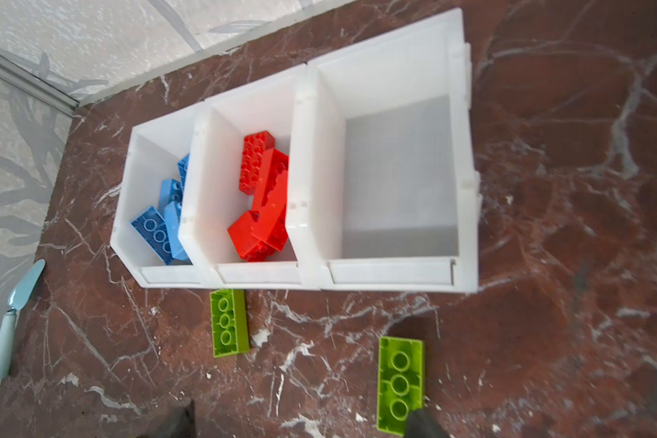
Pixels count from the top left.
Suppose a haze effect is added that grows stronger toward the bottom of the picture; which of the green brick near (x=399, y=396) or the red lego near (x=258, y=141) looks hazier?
The green brick.
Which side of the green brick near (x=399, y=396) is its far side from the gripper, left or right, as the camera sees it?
Right.
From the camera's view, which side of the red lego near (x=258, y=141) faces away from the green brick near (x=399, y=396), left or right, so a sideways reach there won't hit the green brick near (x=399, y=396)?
Left.
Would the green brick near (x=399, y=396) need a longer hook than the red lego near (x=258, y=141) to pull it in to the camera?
No.
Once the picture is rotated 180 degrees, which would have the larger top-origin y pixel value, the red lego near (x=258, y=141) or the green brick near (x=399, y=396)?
The red lego.
